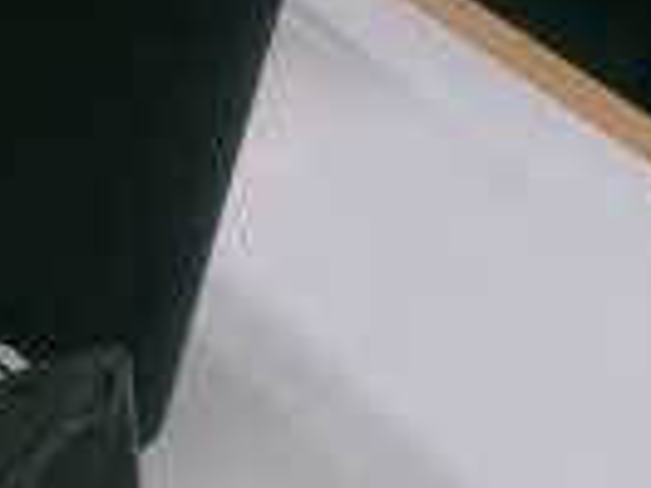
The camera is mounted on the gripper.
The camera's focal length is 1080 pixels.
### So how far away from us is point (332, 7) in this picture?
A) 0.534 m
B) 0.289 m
A)

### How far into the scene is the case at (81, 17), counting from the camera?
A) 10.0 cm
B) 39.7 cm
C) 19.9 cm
C)

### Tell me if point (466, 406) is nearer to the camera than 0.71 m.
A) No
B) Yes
B)

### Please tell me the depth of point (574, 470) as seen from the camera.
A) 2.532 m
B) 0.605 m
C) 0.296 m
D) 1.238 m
C)

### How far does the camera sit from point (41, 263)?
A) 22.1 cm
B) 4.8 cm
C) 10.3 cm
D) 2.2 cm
A)

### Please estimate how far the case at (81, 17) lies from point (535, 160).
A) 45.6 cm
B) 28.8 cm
B)

